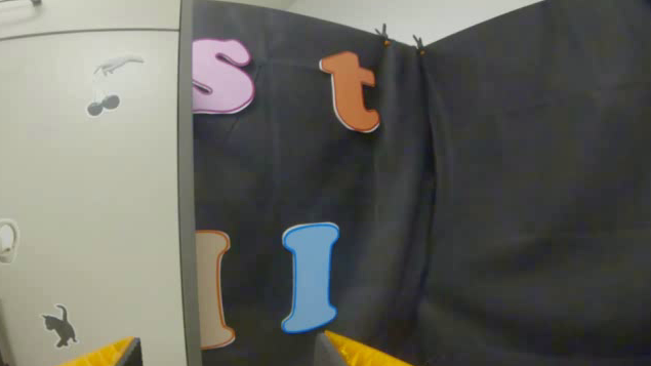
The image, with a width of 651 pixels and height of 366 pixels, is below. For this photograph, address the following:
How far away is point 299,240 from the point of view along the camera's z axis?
2.504 ft

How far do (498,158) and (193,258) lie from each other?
0.84m

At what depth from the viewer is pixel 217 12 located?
0.77m

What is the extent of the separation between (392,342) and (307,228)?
507 millimetres

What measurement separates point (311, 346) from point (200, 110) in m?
0.71

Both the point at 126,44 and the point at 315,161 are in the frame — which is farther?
the point at 315,161

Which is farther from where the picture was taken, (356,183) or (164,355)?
(356,183)

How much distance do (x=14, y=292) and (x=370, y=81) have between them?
99.1 cm

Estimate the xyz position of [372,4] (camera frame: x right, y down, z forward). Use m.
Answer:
(0.353, -1.146, 1.650)

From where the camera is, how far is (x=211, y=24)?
2.455ft

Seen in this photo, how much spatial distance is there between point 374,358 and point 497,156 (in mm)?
876

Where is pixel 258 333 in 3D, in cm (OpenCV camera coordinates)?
(-13.9, 40.5, 69.5)

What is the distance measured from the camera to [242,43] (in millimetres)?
773

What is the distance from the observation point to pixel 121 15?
1.020 ft

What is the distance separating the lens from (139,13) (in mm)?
324

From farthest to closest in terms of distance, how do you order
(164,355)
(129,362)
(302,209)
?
(302,209), (164,355), (129,362)

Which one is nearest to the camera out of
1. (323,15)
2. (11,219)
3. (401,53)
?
(11,219)

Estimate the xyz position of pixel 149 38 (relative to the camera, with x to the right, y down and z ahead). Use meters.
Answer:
(-0.198, -0.208, 0.325)

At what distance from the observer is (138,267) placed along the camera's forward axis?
0.921ft

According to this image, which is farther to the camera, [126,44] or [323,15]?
[323,15]

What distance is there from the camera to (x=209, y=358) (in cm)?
62.9

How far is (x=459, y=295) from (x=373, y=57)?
0.84 metres

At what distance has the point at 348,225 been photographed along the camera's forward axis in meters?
0.83
